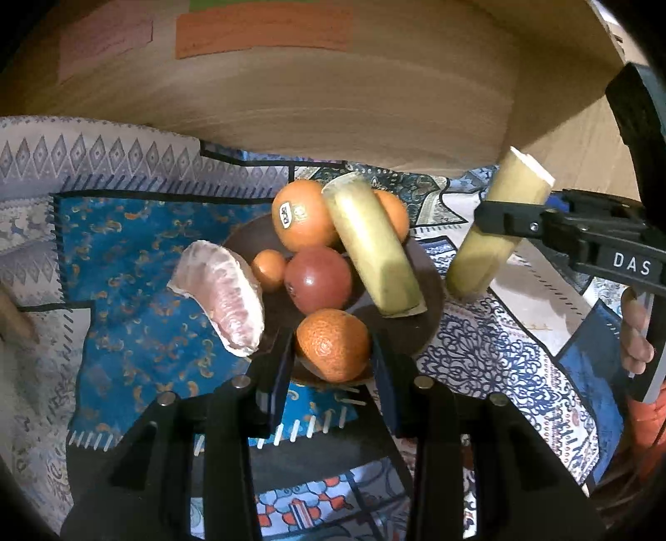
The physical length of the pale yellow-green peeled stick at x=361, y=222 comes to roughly 110 mm.
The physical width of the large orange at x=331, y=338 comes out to 35 mm.
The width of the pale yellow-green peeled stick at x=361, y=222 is 37 mm.
